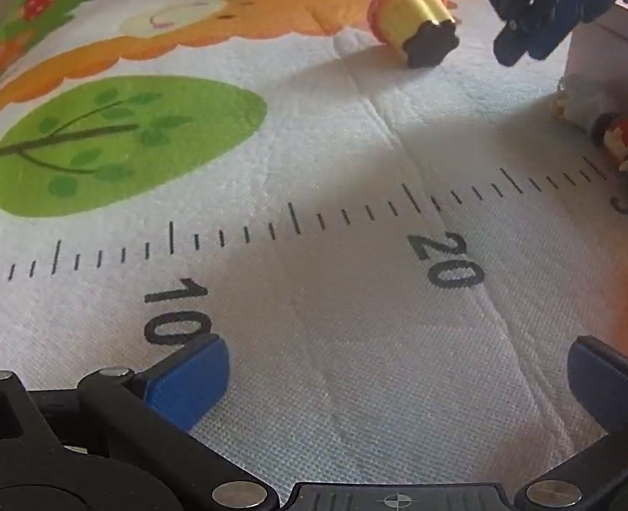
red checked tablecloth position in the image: no red checked tablecloth visible
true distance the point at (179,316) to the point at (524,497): 139mm
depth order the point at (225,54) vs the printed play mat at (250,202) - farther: the point at (225,54)
